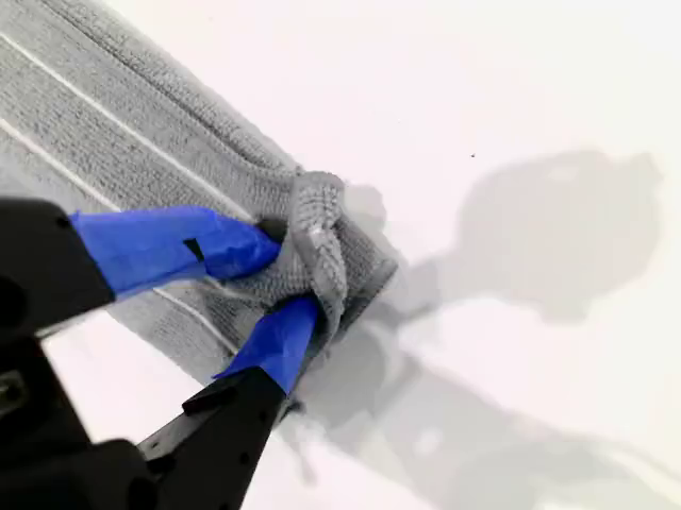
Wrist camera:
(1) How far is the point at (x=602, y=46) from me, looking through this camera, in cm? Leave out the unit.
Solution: 12.8
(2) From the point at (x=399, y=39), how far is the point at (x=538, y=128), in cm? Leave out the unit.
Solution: 4.7
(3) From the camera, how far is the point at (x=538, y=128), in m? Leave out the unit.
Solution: 0.136
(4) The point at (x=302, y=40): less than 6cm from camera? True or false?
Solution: False.
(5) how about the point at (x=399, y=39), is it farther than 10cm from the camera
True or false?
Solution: True.
